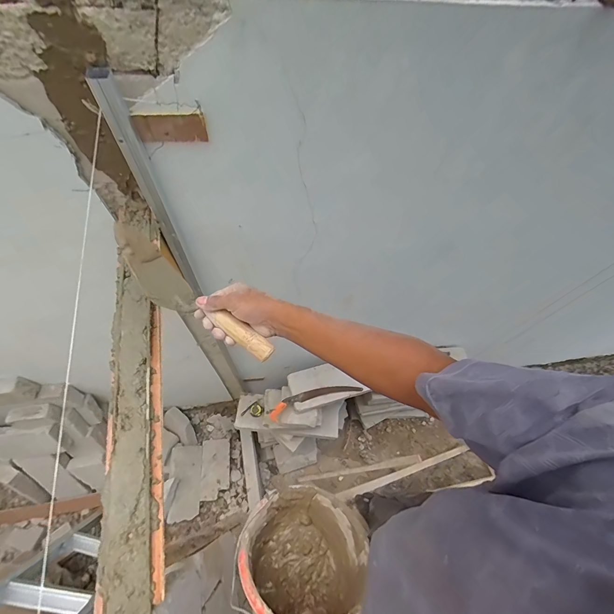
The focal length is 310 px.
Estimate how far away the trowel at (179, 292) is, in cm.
47.5
